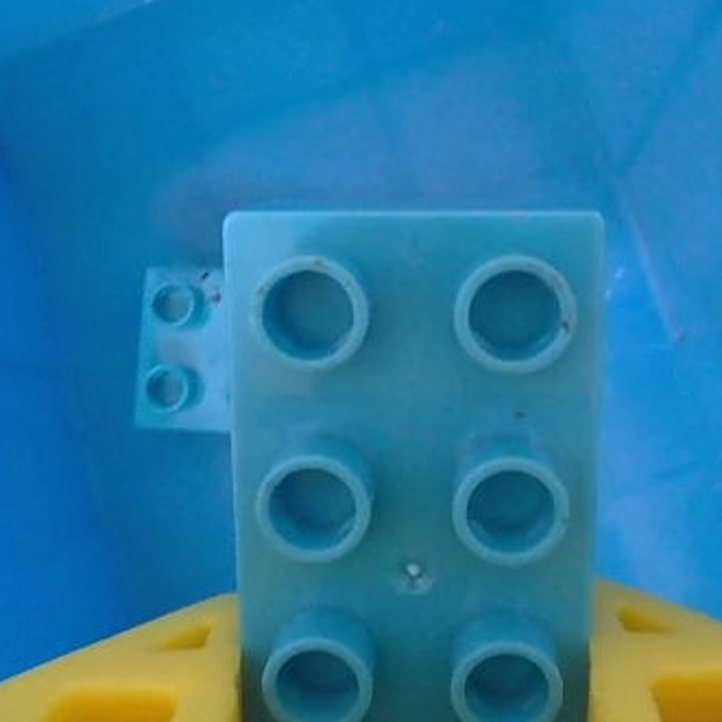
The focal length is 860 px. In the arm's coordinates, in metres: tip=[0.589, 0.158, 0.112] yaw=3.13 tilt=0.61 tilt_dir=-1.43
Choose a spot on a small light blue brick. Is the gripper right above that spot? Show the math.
Small light blue brick: at (419, 350)
Going straight down, the gripper lands at: (409, 630)
Error right in the picture ≈ 0.005 m
Error up in the picture ≈ 0.027 m
Picture right, in the arm's axes = (cos(yaw), sin(yaw)) = (cos(3.13), sin(3.13)) = (-1.000, 0.012)
Picture up, in the arm's axes = (-sin(yaw), cos(yaw)) = (-0.012, -1.000)
Move = error right · picture right + error up · picture up = 0.005 · (-1.000, 0.012) + 0.027 · (-0.012, -1.000) = (-0.005, -0.027) m
New position = tip + move = (0.589, 0.158) + (-0.005, -0.027) = (0.584, 0.131) m
Distance to move = √((-0.005)² + (-0.027)²) = 0.027 m
Lined up (within 0.02 m)? 0.027 ≥ 0.02, so no
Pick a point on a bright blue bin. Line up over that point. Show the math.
Bright blue bin: at (27, 29)
Going straight down, the gripper lands at: (409, 630)
Error right in the picture ≈ -0.089 m
Error up in the picture ≈ 0.112 m
Picture right, in the arm's axes = (cos(yaw), sin(yaw)) = (cos(3.13), sin(3.13)) = (-1.000, 0.012)
Picture up, in the arm's axes = (-sin(yaw), cos(yaw)) = (-0.012, -1.000)
Move = error right · picture right + error up · picture up = -0.089 · (-1.000, 0.012) + 0.112 · (-0.012, -1.000) = (0.088, -0.113) m
New position = tip + move = (0.589, 0.158) + (0.088, -0.113) = (0.677, 0.045) m
Distance to move = √(0.088² + (-0.113)²) = 0.143 m
Lined up before moving (within 0.02 m)? 0.143 ≥ 0.02, so no
